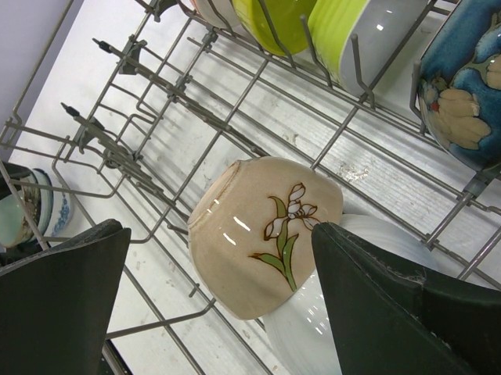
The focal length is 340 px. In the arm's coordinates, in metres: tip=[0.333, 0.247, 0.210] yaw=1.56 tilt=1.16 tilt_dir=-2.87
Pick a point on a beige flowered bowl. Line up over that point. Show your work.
Beige flowered bowl: at (263, 233)
Where the gripper would land: (265, 234)
Error right in the picture ≈ -0.001 m
Error up in the picture ≈ 0.000 m
Picture right, in the arm's axes = (cos(yaw), sin(yaw)) = (cos(1.56), sin(1.56)) = (0.011, 1.000)
Picture up, in the arm's axes = (-sin(yaw), cos(yaw)) = (-1.000, 0.011)
Move = error right * picture right + error up * picture up = -0.001 * (0.011, 1.000) + 0.000 * (-1.000, 0.011) = (0.000, -0.001) m
New position = tip + move = (0.333, 0.247) + (0.000, -0.001) = (0.333, 0.246) m
Length of the move = sqrt(0.000^2 + (-0.001)^2) = 0.001 m
Lined up already (within 0.02 m)? 0.001 < 0.02, so yes
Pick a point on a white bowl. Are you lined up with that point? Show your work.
White bowl: at (318, 328)
Where the gripper would land: (265, 234)
Error right in the picture ≈ 0.022 m
Error up in the picture ≈ -0.051 m
Picture right, in the arm's axes = (cos(yaw), sin(yaw)) = (cos(1.56), sin(1.56)) = (0.011, 1.000)
Picture up, in the arm's axes = (-sin(yaw), cos(yaw)) = (-1.000, 0.011)
Move = error right * picture right + error up * picture up = 0.022 * (0.011, 1.000) + (-0.051) * (-1.000, 0.011) = (0.051, 0.021) m
New position = tip + move = (0.333, 0.247) + (0.051, 0.021) = (0.384, 0.268) m
Length of the move = sqrt(0.051^2 + 0.021^2) = 0.055 m
Lined up (within 0.02 m)? 0.055 >= 0.02, so no
